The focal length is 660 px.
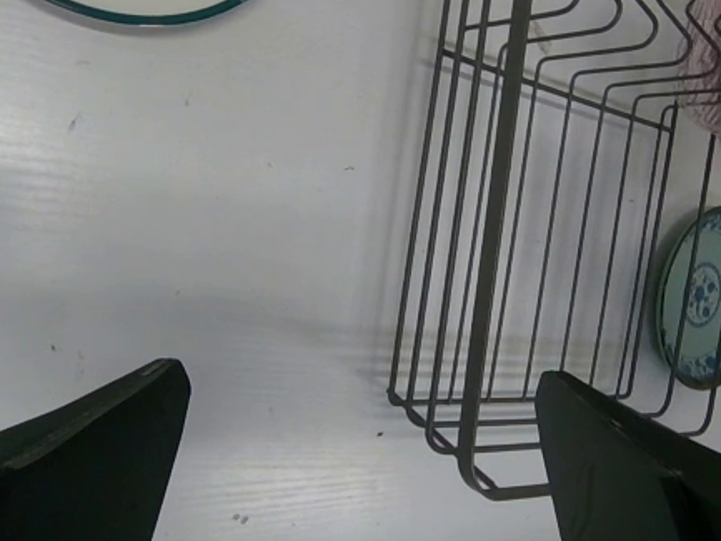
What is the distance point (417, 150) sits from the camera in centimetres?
37.4

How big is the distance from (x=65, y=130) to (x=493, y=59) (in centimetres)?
24.0

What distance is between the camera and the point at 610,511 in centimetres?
9.9

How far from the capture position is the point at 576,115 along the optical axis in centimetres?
43.3

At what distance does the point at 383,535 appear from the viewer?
0.391 m

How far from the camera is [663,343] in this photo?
0.497 metres

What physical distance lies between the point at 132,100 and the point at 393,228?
5.92 inches

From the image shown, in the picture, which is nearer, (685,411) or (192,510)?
(192,510)

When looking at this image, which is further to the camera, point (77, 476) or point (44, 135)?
point (44, 135)

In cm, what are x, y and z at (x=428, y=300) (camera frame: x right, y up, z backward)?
(4.1, -1.8, -38.8)

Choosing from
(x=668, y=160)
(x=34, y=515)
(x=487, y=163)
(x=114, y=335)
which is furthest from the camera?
(x=668, y=160)

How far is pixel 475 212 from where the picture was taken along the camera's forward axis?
397 millimetres

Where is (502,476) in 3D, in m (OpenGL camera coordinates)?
(0.096, -0.140, -0.434)

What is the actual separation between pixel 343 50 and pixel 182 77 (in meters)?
0.086

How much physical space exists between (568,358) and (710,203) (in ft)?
0.631

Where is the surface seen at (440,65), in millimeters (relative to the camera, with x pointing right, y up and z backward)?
(45, 115, -371)

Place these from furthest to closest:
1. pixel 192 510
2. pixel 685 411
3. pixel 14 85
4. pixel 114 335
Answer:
pixel 685 411
pixel 192 510
pixel 114 335
pixel 14 85

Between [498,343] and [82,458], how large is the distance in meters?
0.345

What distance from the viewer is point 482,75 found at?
389mm

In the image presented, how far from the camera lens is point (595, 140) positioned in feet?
1.455

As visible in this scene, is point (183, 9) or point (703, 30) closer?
point (183, 9)

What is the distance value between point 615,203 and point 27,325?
0.376m

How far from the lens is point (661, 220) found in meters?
0.490
